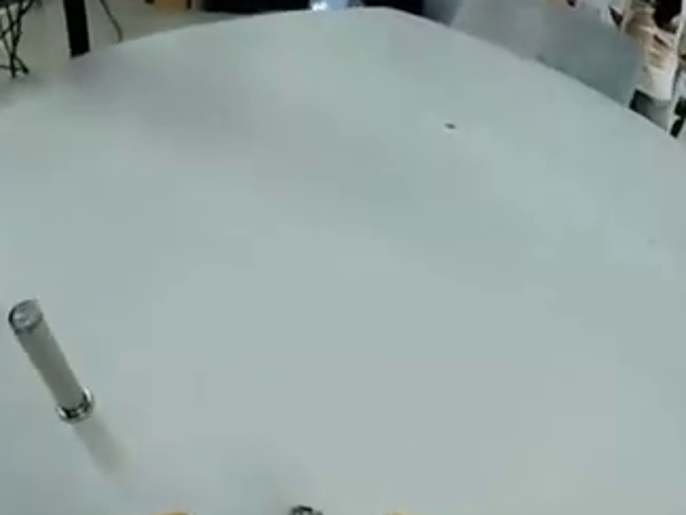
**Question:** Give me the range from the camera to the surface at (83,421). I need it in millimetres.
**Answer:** 147 millimetres.

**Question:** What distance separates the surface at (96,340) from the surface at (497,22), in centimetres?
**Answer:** 108 centimetres.

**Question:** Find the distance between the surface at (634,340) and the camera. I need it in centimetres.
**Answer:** 24 centimetres.

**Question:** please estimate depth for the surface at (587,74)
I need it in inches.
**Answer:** 33 inches.

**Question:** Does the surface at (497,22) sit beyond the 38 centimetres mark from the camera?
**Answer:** Yes.

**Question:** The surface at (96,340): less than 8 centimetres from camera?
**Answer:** No.

